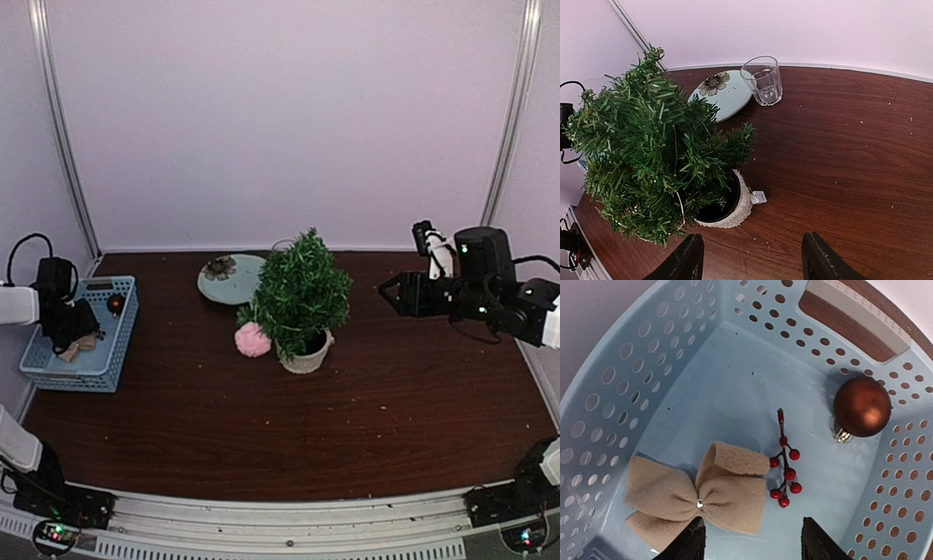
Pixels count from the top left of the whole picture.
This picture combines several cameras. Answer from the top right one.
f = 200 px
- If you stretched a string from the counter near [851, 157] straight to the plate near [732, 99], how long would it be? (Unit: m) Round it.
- ~0.31 meters
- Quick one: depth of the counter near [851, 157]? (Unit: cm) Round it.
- ~31 centimeters
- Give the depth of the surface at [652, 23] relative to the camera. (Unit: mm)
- ~598 millimeters
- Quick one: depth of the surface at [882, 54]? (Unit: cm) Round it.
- ~37 centimeters
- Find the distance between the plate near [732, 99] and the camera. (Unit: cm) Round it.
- ~49 centimeters
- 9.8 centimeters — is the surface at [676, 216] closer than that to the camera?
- no
